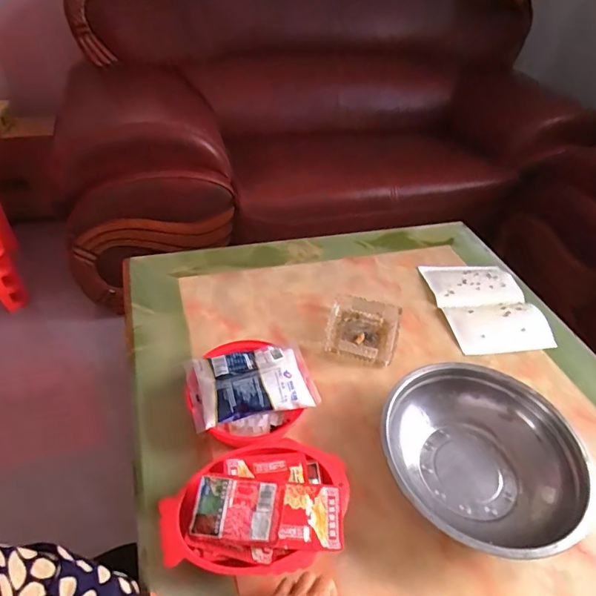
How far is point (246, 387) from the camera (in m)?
0.628
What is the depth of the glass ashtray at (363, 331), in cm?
80.5
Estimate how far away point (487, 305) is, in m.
0.881
